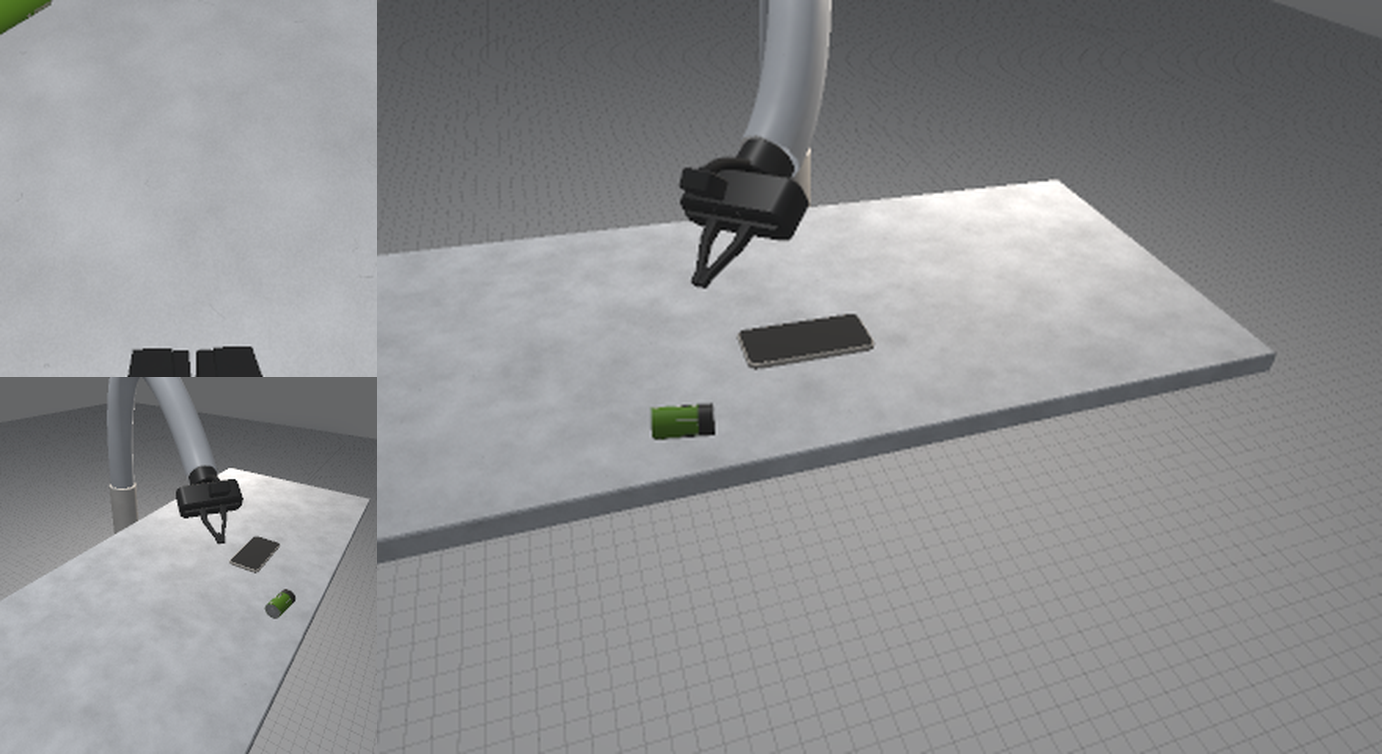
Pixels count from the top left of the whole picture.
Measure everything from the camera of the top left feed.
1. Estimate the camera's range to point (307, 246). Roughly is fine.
Approx. 19 cm.
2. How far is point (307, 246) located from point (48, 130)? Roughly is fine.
Approx. 10 cm.
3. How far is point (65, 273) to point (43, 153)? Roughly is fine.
Approx. 4 cm.
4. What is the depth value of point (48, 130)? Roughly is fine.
Approx. 21 cm.
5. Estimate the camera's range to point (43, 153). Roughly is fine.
Approx. 21 cm.
